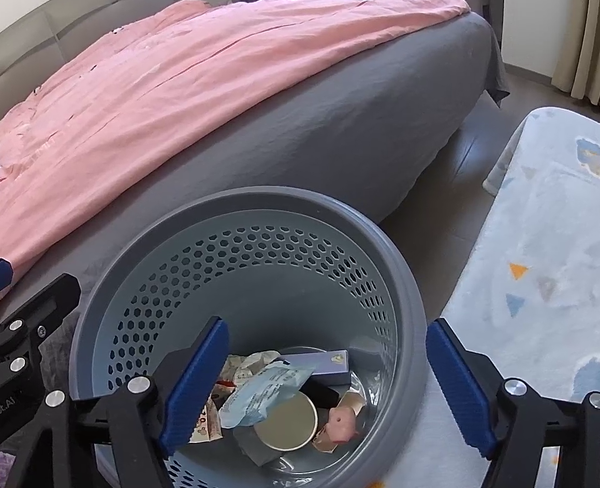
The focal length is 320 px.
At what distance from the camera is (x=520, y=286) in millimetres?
180

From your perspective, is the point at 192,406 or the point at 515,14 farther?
the point at 515,14

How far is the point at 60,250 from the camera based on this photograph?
260 millimetres

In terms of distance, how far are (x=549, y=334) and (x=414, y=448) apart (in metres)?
0.113

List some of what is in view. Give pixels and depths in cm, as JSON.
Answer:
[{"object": "light-blue packet", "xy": [268, 387], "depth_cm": 28.7}, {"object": "paper cup", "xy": [289, 424], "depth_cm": 29.8}]

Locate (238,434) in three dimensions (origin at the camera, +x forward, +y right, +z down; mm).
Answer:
(348, -82, 241)

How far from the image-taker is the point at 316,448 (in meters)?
0.310

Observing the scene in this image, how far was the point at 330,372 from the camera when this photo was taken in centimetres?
36.2

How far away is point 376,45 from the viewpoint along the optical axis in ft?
1.531

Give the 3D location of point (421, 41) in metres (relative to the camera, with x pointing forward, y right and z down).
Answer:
(0.502, 0.232, -0.402)

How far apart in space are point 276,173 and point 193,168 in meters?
0.091

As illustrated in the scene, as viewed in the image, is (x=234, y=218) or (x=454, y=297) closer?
(x=454, y=297)

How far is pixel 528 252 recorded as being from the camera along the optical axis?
194mm

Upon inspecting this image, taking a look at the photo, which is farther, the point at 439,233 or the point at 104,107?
the point at 439,233

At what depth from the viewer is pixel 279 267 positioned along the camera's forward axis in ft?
1.070

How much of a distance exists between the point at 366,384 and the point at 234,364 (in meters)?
0.167

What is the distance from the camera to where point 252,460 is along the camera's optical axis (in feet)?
1.083

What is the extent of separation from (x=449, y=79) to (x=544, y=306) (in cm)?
59.6
